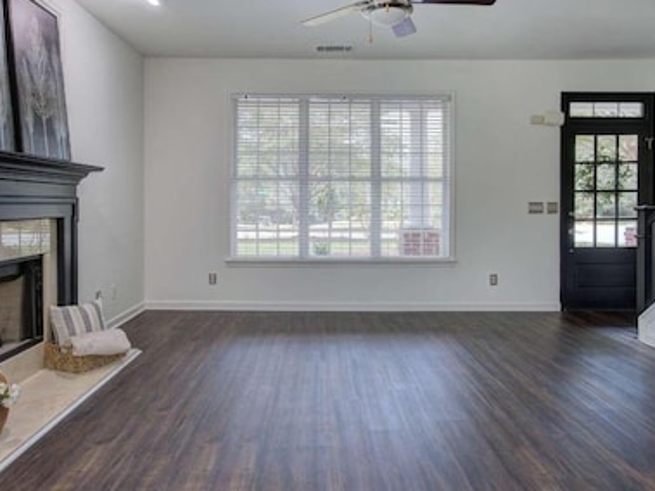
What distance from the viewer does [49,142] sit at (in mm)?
3327

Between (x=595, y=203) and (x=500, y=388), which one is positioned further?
(x=595, y=203)

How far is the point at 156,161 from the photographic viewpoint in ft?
17.3

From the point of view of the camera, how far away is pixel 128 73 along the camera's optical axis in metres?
4.81

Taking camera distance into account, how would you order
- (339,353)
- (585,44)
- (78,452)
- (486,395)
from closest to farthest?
(78,452)
(486,395)
(339,353)
(585,44)

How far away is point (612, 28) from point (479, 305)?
3.03 meters

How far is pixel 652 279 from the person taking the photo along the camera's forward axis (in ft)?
14.3

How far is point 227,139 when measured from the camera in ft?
17.3

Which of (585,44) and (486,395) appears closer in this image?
(486,395)

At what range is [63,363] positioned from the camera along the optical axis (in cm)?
346

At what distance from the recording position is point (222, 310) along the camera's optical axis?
5.40 m

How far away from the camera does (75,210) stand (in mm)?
3736

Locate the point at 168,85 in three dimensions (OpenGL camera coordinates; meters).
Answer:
(-1.77, 1.78, -5.22)

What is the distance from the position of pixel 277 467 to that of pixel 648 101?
5531 mm

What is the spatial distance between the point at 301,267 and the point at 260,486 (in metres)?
3.35

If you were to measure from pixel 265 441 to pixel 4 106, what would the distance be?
2.49 m

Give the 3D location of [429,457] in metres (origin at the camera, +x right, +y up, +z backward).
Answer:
(0.49, -1.01, -2.43)

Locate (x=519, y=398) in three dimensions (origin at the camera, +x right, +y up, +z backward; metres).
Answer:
(1.20, -0.94, -3.14)

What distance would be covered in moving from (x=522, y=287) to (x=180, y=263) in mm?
3825

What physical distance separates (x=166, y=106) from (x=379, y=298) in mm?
3183

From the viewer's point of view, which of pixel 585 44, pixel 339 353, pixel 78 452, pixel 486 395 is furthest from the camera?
pixel 585 44

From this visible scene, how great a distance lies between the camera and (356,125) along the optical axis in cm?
532

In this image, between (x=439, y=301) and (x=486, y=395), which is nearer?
(x=486, y=395)
